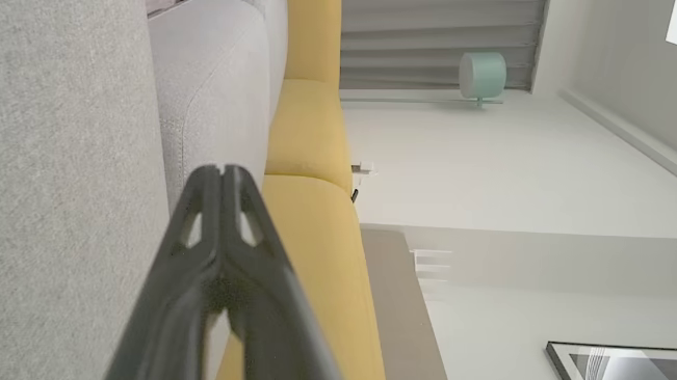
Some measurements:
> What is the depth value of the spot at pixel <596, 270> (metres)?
2.29
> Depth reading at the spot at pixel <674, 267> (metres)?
2.30
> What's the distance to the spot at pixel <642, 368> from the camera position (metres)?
1.97
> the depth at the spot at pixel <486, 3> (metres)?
3.64
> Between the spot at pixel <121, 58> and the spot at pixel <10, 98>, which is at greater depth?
spot at pixel <121, 58>
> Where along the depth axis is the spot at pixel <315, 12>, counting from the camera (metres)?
2.85
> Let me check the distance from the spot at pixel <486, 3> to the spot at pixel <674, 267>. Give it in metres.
2.08
